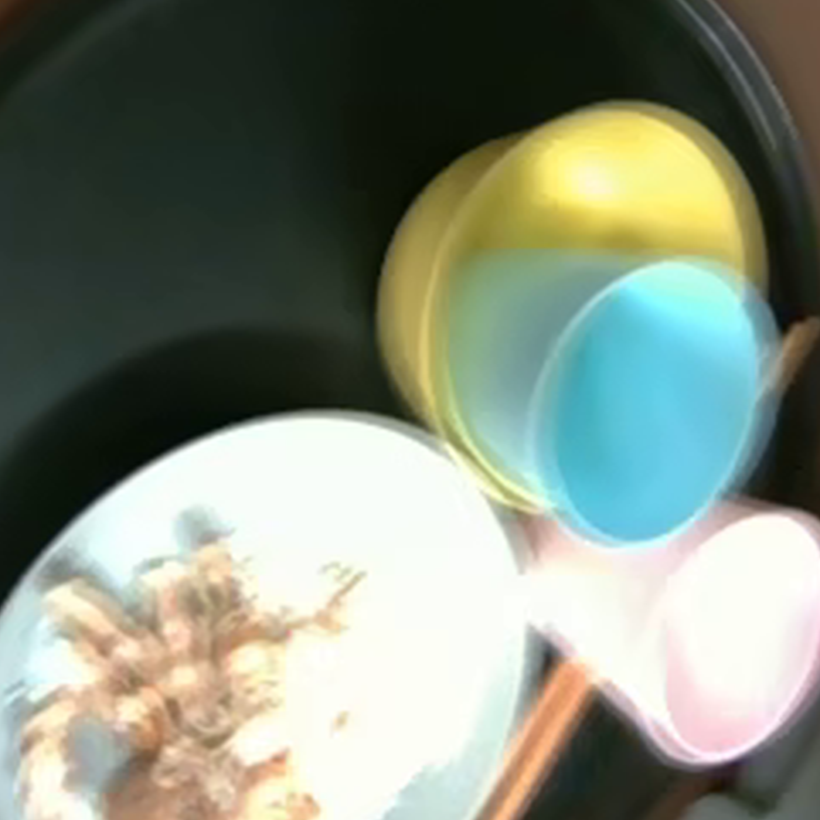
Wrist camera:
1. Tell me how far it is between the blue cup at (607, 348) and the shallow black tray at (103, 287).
138 mm
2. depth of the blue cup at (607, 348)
303 mm
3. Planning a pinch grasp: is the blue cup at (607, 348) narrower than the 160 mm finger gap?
yes
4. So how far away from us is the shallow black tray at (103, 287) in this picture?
300 mm
